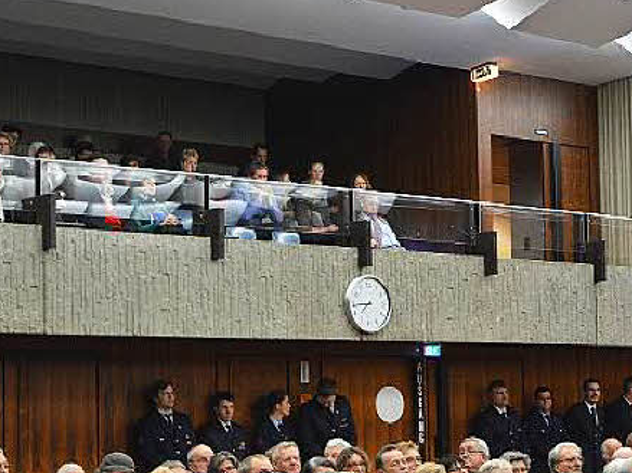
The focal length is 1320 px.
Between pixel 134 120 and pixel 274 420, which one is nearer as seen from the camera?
pixel 274 420

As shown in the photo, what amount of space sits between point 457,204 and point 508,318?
4.43 ft

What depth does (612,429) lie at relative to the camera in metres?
15.4

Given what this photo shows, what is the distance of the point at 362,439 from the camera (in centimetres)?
1388

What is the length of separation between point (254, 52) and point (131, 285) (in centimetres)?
596

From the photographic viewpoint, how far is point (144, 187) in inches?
455

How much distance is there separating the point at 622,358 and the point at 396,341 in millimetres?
4232

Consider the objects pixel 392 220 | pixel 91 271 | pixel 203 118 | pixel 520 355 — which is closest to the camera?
pixel 91 271

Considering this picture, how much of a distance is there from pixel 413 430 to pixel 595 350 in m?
3.12

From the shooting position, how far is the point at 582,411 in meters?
15.2

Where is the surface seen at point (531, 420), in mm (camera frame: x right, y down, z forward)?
(2446, 2090, 14885)

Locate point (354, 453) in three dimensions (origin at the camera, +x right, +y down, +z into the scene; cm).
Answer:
(27, 149, 892)

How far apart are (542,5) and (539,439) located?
4.79 meters

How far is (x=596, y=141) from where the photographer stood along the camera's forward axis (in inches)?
714

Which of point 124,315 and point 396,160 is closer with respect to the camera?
point 124,315

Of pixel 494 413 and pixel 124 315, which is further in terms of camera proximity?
pixel 494 413

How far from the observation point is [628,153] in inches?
700

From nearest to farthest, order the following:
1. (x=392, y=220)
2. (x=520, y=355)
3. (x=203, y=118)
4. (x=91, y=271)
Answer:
(x=91, y=271)
(x=392, y=220)
(x=520, y=355)
(x=203, y=118)

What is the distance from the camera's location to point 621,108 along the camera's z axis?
1800 cm

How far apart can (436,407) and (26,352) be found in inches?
193

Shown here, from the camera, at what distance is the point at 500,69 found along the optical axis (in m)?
17.3

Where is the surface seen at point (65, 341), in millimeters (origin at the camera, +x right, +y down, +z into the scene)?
(-2329, 976, 12127)

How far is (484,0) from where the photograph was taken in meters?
13.8
